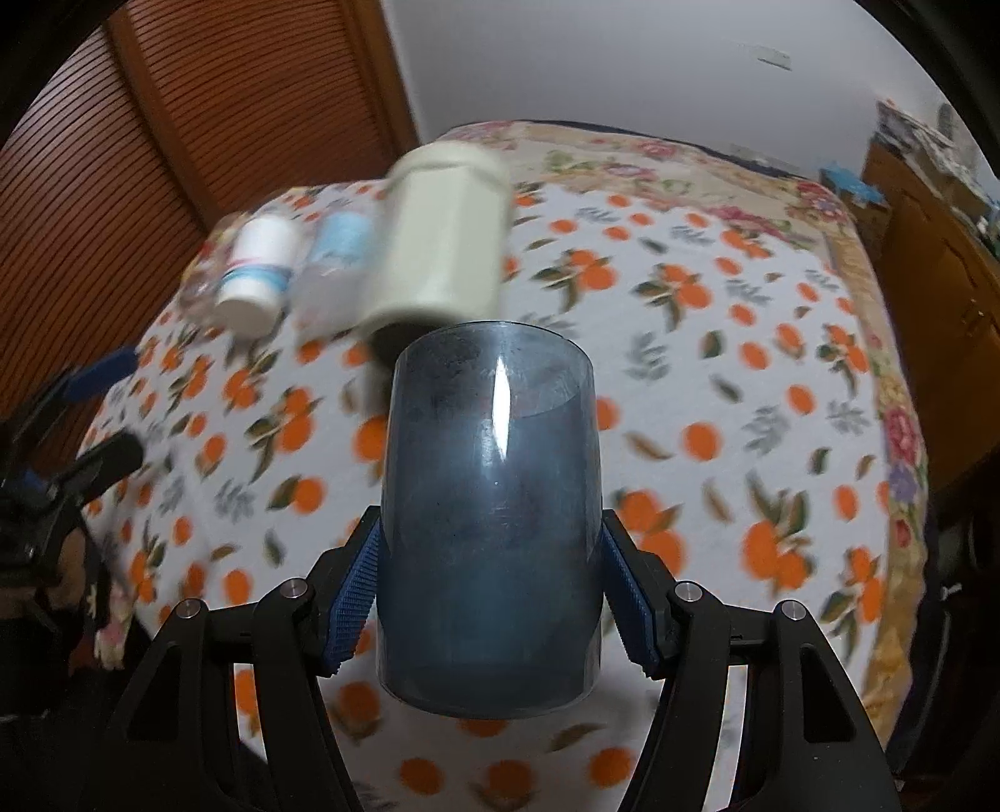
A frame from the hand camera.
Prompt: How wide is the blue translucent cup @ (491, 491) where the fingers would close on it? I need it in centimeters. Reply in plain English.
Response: The breadth of the blue translucent cup @ (491, 491) is about 5.8 cm.

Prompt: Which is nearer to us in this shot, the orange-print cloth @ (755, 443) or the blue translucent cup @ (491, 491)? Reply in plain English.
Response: Between the orange-print cloth @ (755, 443) and the blue translucent cup @ (491, 491), the one that comes first in depth is the blue translucent cup.

